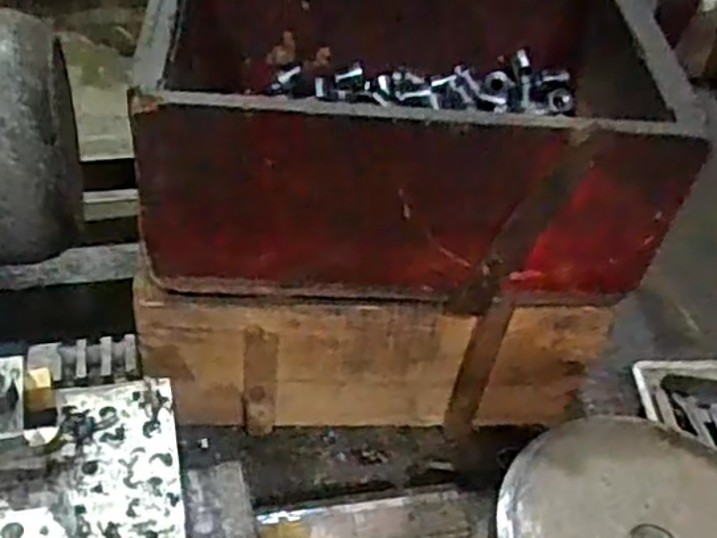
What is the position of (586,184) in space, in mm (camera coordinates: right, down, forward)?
(150, -55, 571)

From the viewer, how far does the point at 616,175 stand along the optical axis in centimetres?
55.9

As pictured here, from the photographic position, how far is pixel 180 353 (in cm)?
62.9

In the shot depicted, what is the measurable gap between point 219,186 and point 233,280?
92 millimetres

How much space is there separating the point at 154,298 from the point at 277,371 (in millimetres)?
117

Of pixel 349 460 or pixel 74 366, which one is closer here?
pixel 74 366

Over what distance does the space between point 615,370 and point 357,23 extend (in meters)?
0.394

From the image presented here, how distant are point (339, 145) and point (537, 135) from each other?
0.386ft

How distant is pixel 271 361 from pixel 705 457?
0.312 meters

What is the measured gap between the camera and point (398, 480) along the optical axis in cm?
69.6

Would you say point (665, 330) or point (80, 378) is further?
point (665, 330)

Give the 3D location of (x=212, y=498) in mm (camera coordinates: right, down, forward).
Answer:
(-90, 141, 509)

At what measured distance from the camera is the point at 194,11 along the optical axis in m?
0.657

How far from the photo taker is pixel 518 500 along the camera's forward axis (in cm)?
52.4

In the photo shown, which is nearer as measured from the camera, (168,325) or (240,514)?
(240,514)

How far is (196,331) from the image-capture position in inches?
24.47

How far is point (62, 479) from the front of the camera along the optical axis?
0.446 metres

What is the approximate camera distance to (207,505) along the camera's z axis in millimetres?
504

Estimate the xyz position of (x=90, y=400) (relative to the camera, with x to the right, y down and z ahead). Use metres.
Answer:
(-0.157, 0.077, 0.485)

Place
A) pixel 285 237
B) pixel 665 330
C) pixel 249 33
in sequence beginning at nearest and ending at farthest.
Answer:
pixel 285 237, pixel 249 33, pixel 665 330

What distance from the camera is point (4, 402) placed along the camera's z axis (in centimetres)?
42.9

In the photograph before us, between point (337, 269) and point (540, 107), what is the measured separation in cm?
24.8

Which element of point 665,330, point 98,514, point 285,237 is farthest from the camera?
point 665,330
